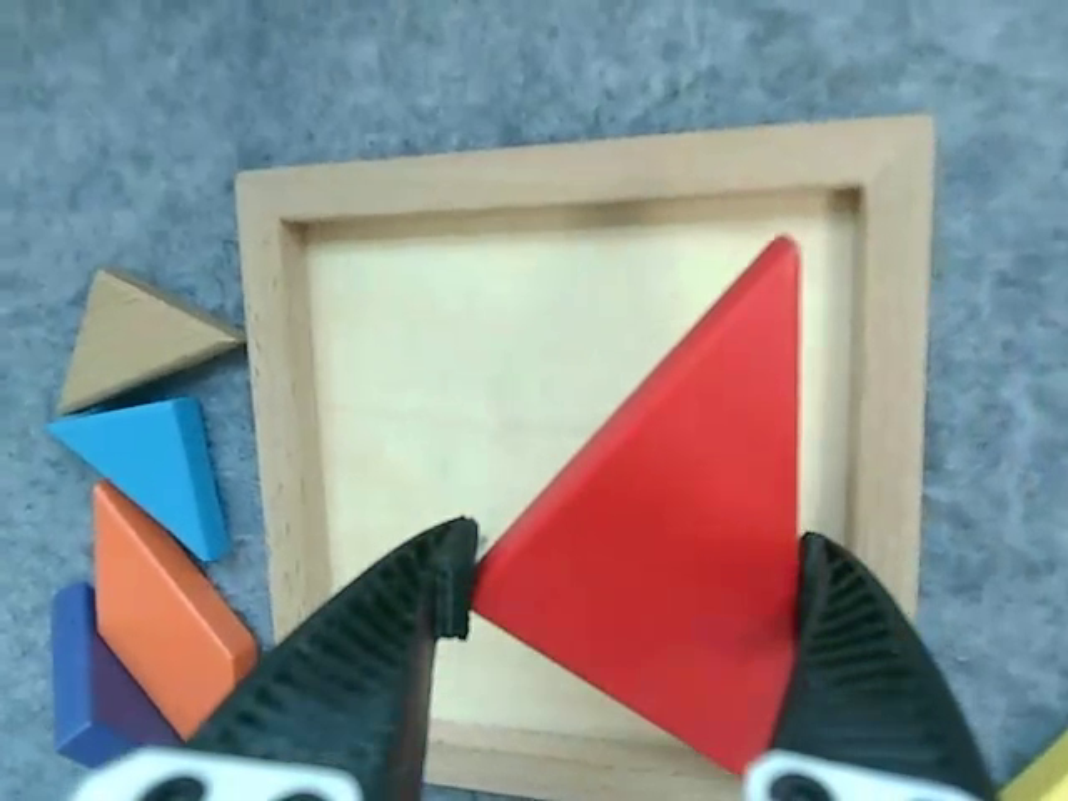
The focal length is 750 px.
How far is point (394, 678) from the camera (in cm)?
8.9
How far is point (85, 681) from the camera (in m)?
0.154
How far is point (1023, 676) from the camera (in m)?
0.130
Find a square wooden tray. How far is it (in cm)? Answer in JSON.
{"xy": [584, 157], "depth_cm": 12.7}
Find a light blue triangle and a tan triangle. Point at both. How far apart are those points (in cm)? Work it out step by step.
Light blue triangle: pixel (151, 458), depth: about 16.0 cm
Tan triangle: pixel (134, 336), depth: about 15.7 cm
Difference in the image plane: about 2.6 cm
Depth difference = 16.0 - 15.7 = 0.3 cm
Straight-line distance = sqrt(difference in the image plane^2 + depth difference^2) = sqrt(2.6^2 + 0.3^2) = 2.6 cm
